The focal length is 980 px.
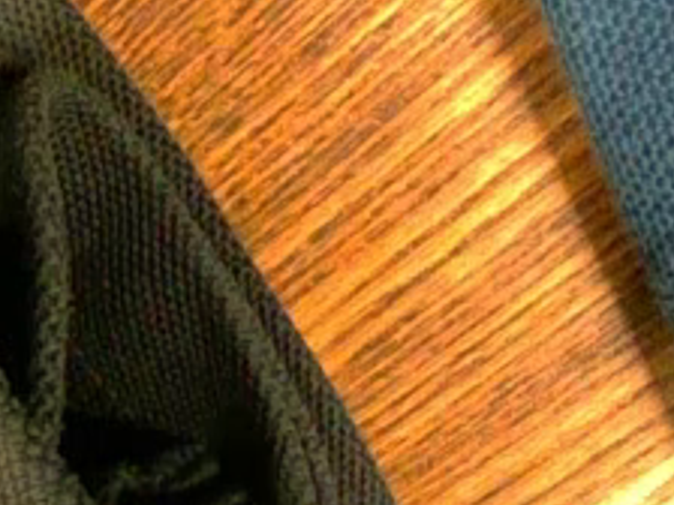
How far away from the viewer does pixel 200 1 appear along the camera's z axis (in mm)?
83

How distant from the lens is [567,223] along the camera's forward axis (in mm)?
88

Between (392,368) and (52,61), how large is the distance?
0.04 m

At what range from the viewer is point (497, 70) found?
84 millimetres

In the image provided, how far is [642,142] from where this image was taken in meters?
0.08

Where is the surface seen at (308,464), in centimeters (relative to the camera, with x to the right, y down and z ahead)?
(-0.3, 1.9, 8.8)

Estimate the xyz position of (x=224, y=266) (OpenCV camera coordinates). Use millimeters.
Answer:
(-10, 1, 86)

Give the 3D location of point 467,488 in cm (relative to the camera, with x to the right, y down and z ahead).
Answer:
(1.3, 2.3, 9.6)

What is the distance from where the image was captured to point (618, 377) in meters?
0.09

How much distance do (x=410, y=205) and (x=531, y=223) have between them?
0.01 m

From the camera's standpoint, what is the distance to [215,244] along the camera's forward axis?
0.09m

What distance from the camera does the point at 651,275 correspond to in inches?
3.27

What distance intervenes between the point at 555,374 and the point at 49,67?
0.05m

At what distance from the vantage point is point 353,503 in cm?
9.0

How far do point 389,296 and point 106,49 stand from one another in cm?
3.3

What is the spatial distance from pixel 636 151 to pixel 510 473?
0.04 meters

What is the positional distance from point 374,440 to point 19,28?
0.162 ft

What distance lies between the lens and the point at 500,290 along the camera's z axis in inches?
3.54
